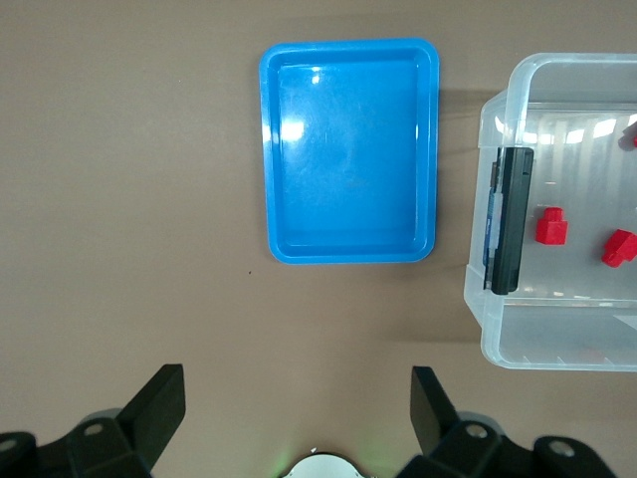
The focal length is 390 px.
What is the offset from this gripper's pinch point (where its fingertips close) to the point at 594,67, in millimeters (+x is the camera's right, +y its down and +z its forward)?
(318, -261, 267)

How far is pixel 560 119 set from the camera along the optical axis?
59.4 centimetres

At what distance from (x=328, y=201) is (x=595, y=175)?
0.43 meters

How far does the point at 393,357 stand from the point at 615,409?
0.42m

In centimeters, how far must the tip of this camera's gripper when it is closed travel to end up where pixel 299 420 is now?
62.0

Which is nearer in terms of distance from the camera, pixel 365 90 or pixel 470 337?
pixel 365 90

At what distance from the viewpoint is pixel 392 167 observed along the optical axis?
0.62m

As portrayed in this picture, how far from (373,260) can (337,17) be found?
0.38 metres

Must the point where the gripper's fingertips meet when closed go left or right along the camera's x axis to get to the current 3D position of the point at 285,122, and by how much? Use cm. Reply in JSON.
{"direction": "left", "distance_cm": 4.7}

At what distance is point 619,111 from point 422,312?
437mm

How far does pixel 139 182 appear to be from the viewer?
0.64 m

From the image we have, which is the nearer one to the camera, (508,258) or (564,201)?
(508,258)

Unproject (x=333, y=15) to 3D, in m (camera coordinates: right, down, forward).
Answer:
(0.018, -0.342, 0.575)

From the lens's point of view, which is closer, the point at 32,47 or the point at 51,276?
the point at 32,47

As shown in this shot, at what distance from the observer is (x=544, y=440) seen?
98 millimetres

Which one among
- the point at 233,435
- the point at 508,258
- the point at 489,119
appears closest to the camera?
the point at 508,258

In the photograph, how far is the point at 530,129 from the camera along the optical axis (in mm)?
598

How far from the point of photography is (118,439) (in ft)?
0.33

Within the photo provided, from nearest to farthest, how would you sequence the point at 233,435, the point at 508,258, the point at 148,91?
1. the point at 508,258
2. the point at 148,91
3. the point at 233,435

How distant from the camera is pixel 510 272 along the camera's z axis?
47.1 centimetres

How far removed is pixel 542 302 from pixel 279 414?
1.682 ft

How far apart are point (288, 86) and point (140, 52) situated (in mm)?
235

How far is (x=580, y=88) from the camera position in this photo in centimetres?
51.0

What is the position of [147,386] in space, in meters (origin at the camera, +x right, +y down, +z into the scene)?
(-0.059, 0.049, 0.131)

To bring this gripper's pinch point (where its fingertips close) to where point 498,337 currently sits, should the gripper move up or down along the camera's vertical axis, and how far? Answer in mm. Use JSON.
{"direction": "down", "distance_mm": 59}

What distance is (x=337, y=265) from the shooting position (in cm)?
65.6

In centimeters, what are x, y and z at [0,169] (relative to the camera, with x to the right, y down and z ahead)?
(-53.4, -12.2, 63.7)
